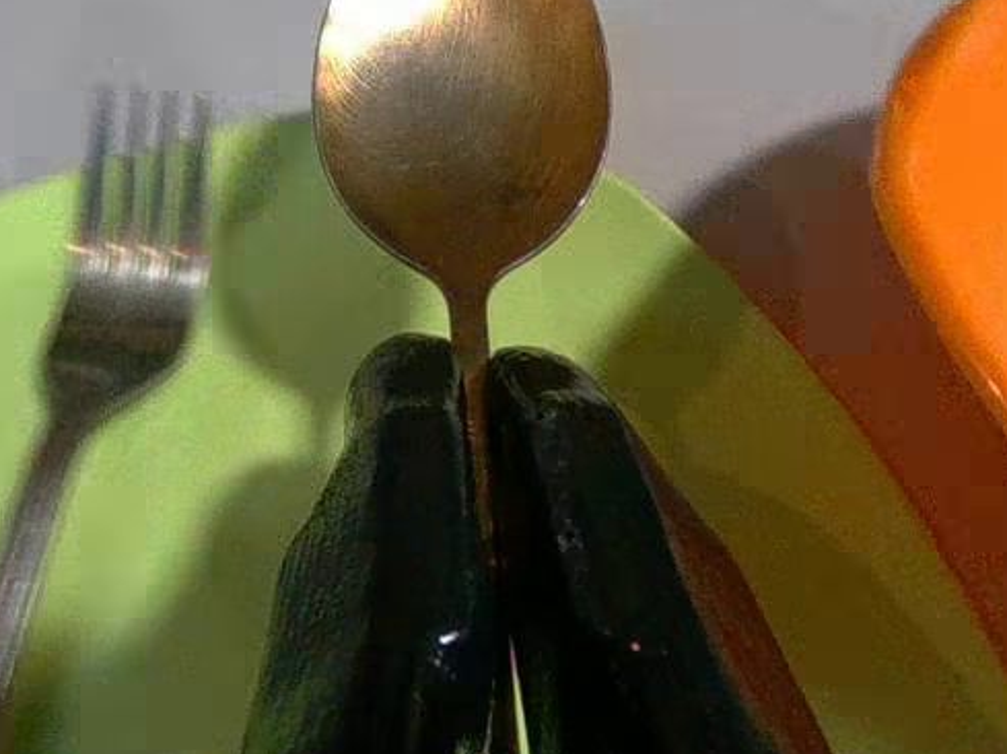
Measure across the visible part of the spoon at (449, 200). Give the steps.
Actual size: about 3.3 cm
Edge pixels: (327, 167), (559, 230)
Size in pixels = sqrt((559 - 327)^2 + (230 - 167)^2) = 240 px
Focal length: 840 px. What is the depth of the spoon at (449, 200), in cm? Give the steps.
Depth = focal length * actual size / size in pixels = 840 * 3.3 / 240 = 11.6 cm
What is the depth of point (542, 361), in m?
0.096
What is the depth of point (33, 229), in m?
0.135
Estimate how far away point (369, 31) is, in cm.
11.4
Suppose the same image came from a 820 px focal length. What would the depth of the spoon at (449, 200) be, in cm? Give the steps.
Depth = focal length * actual size / size in pixels = 820 * 3.3 / 240 = 11.3 cm
